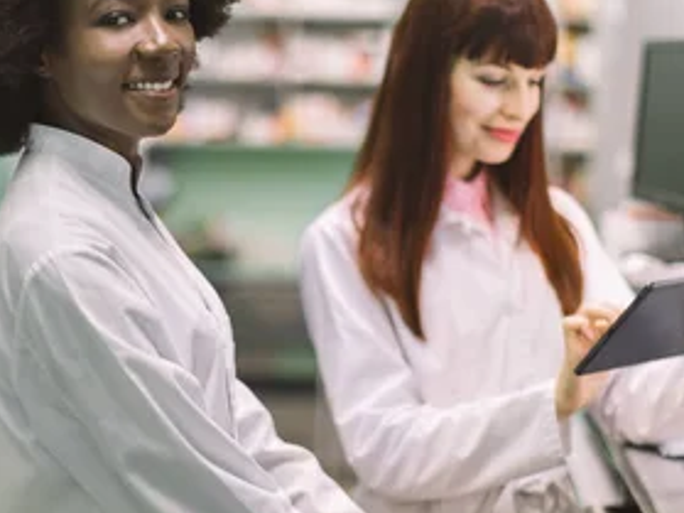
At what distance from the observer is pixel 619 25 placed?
7.36 m

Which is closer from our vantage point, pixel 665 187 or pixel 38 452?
pixel 38 452

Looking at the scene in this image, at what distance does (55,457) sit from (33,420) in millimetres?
46

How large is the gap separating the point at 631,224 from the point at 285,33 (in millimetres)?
4318

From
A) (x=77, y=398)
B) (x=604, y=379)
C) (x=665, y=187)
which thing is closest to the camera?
(x=77, y=398)

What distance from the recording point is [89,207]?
1.80 m

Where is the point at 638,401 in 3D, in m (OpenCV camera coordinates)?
(0.47, 0.23, 2.69)

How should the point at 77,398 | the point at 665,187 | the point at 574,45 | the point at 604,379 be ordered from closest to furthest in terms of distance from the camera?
the point at 77,398
the point at 604,379
the point at 665,187
the point at 574,45

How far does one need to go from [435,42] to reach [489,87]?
11 cm

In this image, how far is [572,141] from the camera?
9.03 metres

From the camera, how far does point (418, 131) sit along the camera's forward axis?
2565 mm

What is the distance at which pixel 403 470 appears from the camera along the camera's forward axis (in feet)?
7.95

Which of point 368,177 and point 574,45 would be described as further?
point 574,45

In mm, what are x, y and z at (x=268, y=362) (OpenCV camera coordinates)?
(-387, 555, 8922)

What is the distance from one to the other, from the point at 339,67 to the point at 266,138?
55 centimetres

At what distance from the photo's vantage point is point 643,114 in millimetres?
5025

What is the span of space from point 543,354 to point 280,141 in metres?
6.58

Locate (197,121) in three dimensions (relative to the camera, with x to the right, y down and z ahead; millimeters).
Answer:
(-781, -728, 9162)

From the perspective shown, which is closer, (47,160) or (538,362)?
(47,160)

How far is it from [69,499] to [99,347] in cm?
19

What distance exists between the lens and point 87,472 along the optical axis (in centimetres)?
171

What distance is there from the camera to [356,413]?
2456 mm

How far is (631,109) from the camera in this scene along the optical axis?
22.7 feet
